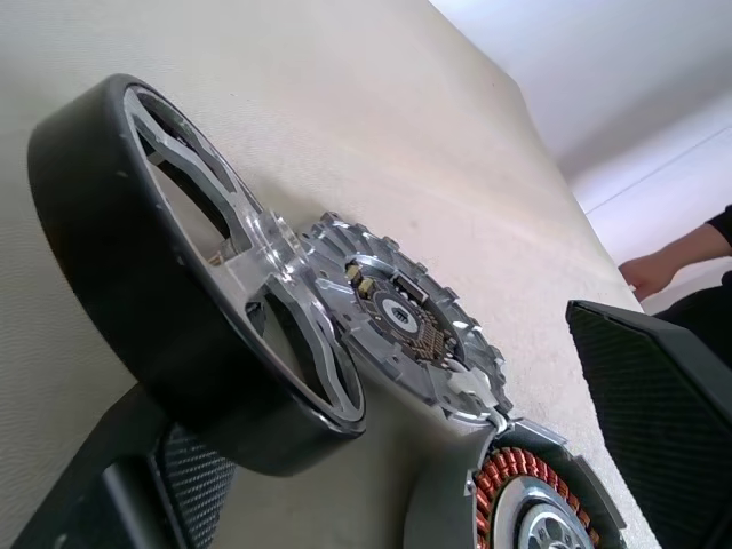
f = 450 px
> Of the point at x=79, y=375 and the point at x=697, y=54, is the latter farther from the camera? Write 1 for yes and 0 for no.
1
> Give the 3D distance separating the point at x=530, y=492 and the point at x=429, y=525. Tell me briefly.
approx 1.6 in
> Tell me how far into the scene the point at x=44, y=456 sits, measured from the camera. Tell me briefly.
3.1 in from the camera.
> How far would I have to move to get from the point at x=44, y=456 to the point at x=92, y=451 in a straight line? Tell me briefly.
I get 1.1 in.
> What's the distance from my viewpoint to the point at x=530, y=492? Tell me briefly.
It's 5.1 in away.
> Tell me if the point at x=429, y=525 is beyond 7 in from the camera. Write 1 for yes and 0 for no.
0
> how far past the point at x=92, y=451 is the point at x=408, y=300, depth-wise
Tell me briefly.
Depth difference is 4.2 in.
